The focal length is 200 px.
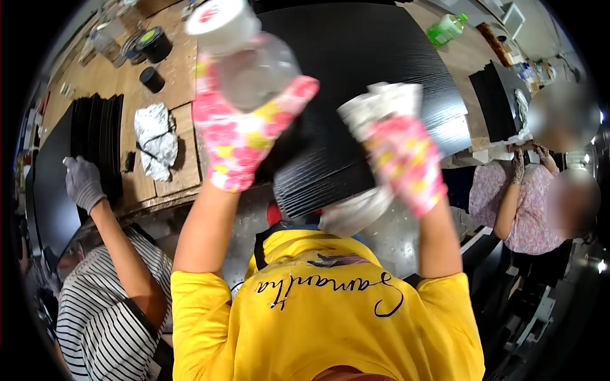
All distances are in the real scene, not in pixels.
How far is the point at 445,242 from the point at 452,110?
10.50 inches

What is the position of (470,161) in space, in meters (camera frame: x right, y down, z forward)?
(1.420, -0.336, 1.303)

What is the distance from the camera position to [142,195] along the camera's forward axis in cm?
34.8

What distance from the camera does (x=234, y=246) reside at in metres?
1.187

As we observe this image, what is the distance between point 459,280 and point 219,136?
0.382 m

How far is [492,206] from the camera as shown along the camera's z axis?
57.9 cm

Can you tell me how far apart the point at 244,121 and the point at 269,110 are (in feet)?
0.072

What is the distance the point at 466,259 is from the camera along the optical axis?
4.281ft

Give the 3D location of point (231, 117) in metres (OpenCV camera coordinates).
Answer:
(-0.062, -0.062, 0.133)

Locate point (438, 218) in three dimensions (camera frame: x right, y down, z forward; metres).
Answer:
(0.170, 0.027, 0.224)

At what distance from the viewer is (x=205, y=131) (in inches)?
5.49

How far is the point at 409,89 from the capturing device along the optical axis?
9.52 inches

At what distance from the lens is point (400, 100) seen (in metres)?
0.233

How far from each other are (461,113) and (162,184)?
0.686 meters

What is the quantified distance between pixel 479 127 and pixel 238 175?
83.7cm

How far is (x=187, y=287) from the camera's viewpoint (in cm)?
20.3

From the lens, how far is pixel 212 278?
0.239 meters
